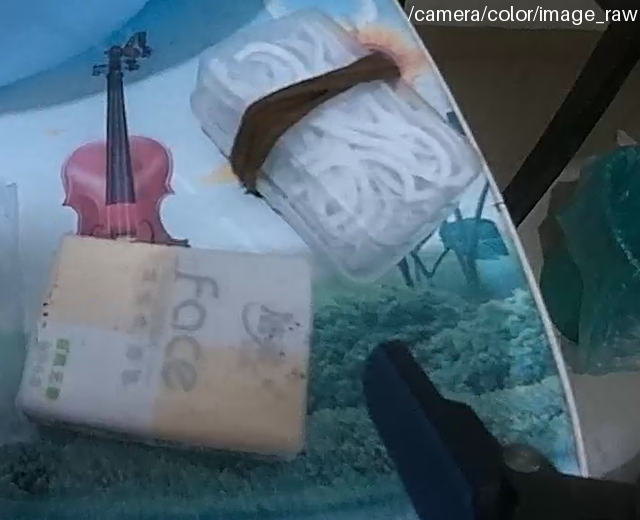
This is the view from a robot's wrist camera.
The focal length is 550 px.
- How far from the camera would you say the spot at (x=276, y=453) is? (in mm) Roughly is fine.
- 113mm
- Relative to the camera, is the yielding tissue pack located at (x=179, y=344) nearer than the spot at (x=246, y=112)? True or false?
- True
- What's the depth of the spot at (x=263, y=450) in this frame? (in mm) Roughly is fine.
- 112mm
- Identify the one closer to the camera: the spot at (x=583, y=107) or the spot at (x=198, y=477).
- The spot at (x=198, y=477)
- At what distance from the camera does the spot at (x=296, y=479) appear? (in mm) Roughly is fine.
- 127mm
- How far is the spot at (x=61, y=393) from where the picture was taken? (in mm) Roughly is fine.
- 104mm
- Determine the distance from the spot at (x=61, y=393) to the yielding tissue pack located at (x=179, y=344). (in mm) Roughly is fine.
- 28mm
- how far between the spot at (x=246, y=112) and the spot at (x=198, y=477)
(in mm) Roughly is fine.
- 94mm
